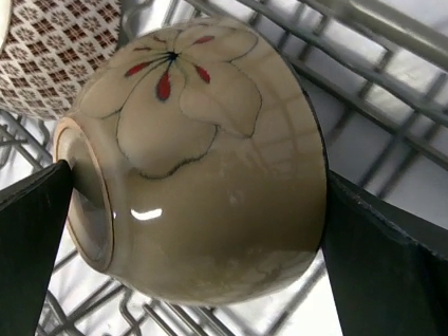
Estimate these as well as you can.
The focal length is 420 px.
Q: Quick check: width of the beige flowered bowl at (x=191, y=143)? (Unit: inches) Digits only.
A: 3.0
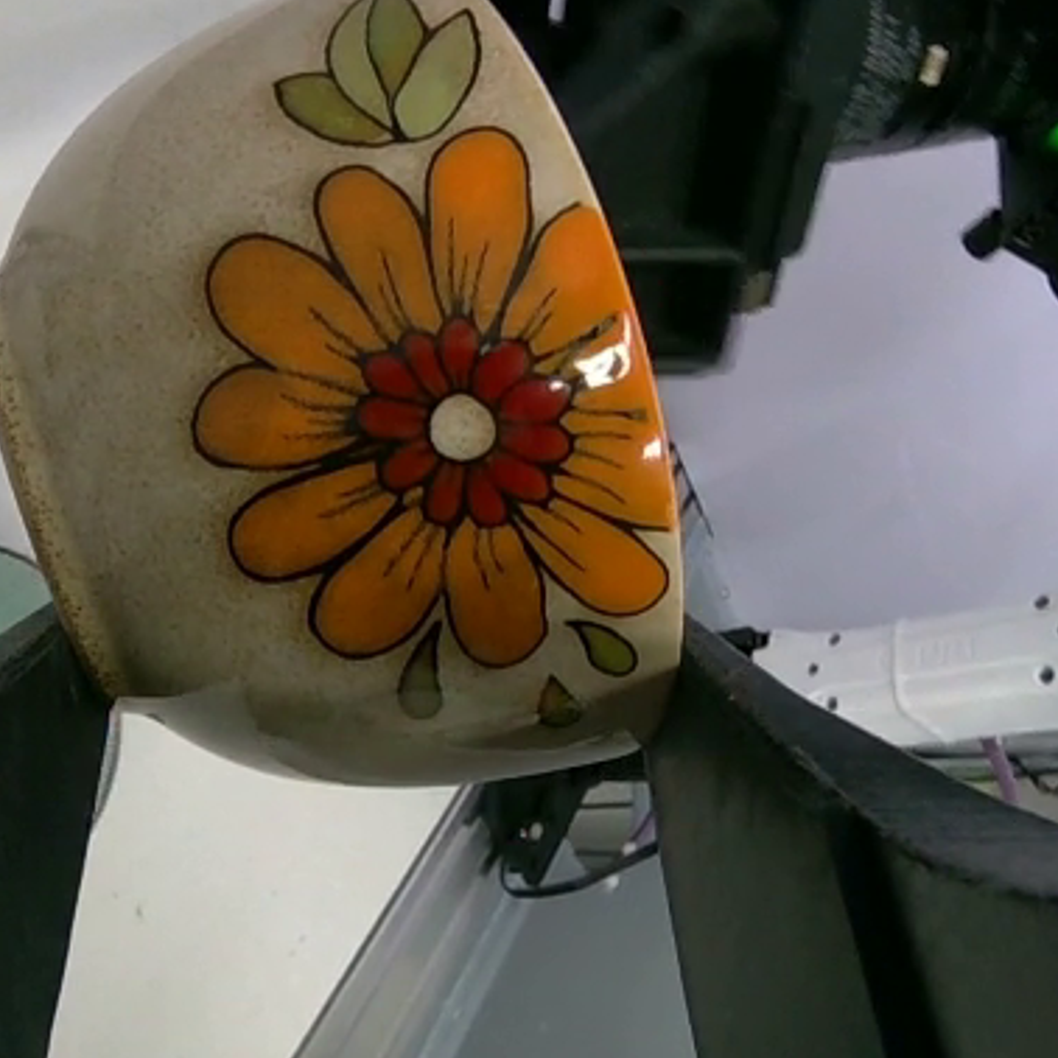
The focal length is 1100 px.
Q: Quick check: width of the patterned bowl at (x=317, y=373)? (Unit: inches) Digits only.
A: 2.7
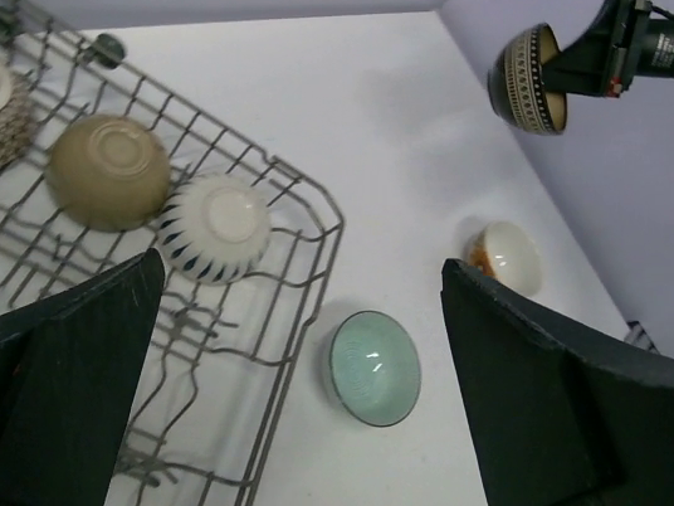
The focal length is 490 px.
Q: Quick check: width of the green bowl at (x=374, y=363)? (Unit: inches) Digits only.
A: 3.9
